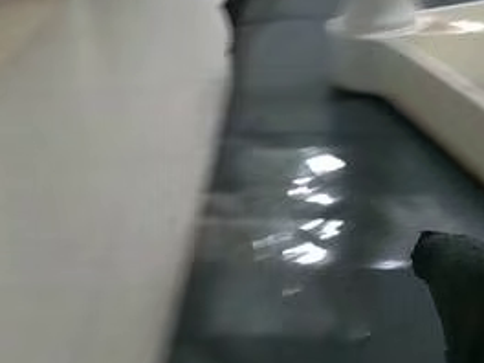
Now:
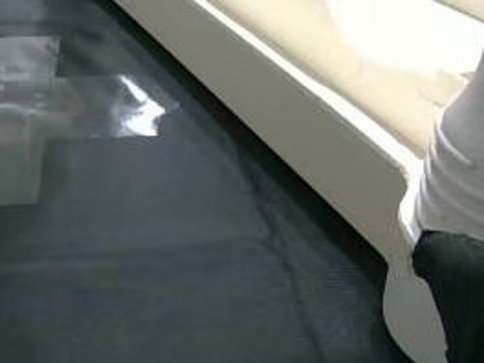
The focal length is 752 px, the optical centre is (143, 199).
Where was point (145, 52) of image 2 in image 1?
[447, 170]
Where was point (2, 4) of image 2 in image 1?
[287, 111]
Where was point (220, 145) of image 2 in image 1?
out of view
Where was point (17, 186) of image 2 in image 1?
[340, 320]
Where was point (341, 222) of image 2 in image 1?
out of view
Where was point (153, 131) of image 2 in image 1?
hidden
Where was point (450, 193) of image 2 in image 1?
out of view
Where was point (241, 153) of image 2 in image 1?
out of view
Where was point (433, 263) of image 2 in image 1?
on the gripper
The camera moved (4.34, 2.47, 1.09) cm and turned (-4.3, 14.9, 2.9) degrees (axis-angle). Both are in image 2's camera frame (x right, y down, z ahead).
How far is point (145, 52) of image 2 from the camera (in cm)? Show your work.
Same point in image 1: (447, 170)
Lens distortion: small
With the camera's turn undone = (447, 170) rotated by (4.3, -14.9, -2.9) degrees = (235, 107)
Disparity in x = 235 - 145 = 90 px
Pixels from centre = 235 - 143 = 92 px
Depth = (focal length * move right - pixels from centre * move ahead) / disparity = (752 * 4.34 - 92 * 1.09) / 90 = (3263.68 - 100.28) / 90 = 3163.4 / 90 = 35.1 cm
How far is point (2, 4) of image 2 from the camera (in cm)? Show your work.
Same point in image 1: (287, 111)
Lens distortion: small
With the camera's turn undone = (287, 111) rotated by (4.3, -14.9, -2.9) degrees = (84, 52)
Disparity in x = 84 - 2 = 82 px
Pixels from centre = 84 - 143 = -59 px
Depth = (focal length * move right - pixels from centre * move ahead) / disparity = (752 * 4.34 - (-59) * 1.09) / 82 = (3263.68 - (-64.31)) / 82 = 3327.99 / 82 = 40.6 cm
